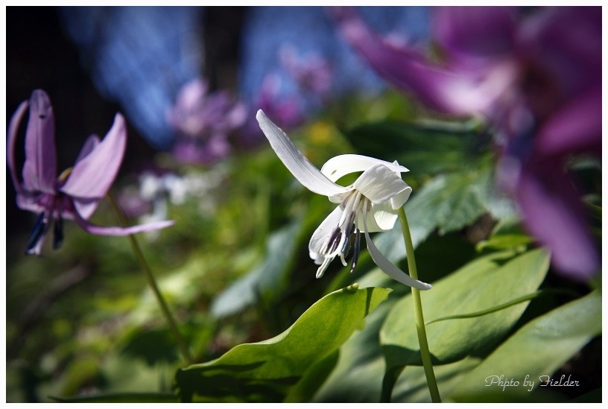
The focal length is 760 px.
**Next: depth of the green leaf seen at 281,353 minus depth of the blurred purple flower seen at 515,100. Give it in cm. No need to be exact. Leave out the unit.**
5

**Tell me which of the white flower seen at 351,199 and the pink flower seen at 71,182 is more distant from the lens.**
pink flower

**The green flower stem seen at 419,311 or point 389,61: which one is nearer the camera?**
point 389,61

